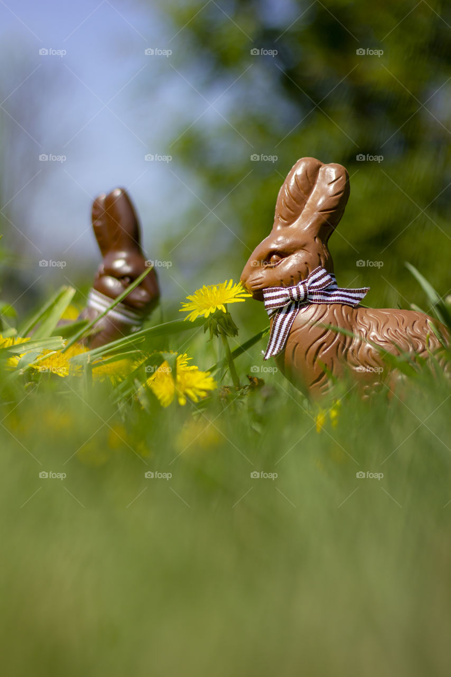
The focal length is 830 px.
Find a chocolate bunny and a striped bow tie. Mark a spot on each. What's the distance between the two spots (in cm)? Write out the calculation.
Chocolate bunny: pixel (320, 296), depth ~ 45.9 cm
Striped bow tie: pixel (301, 297), depth ~ 45.8 cm
Offset across the image ~ 1.1 cm
Depth offset = 45.9 - 45.8 = 0.1 cm
Distance = sqrt(offset across the image**2 + depth offset**2) = sqrt(1.1**2 + 0.1**2) = 1.1 cm
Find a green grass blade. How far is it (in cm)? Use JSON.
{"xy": [141, 337], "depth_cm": 49.2}
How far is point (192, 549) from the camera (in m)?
0.26
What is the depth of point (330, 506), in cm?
27.0
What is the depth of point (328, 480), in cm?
27.6
